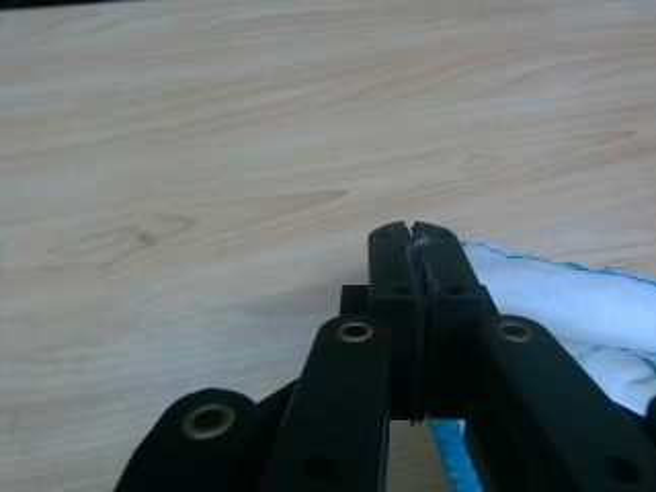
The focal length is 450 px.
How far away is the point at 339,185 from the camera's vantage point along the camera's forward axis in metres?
0.223

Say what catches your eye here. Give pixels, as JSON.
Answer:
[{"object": "cloth", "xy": [597, 318]}]

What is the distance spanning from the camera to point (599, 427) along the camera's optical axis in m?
0.050

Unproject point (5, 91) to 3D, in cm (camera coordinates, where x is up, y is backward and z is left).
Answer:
(8.6, -26.3, 17.8)

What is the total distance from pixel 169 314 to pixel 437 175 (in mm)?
143

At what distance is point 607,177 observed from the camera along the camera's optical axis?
22.6 cm

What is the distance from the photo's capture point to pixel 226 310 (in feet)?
0.611

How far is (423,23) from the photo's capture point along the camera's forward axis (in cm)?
30.4

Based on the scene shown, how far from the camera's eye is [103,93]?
0.262 m

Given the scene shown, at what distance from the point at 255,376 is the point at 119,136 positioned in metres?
0.152

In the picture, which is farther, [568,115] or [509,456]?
[568,115]

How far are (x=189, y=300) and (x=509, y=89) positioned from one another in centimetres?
22.1

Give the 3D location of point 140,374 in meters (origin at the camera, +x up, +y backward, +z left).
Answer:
(-0.048, -0.173, 0.070)

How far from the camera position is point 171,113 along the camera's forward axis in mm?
252

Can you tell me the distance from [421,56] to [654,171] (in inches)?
6.08

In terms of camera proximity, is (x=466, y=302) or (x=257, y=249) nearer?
(x=466, y=302)

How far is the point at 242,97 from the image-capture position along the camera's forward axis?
0.260 m

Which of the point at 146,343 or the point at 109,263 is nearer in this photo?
the point at 146,343
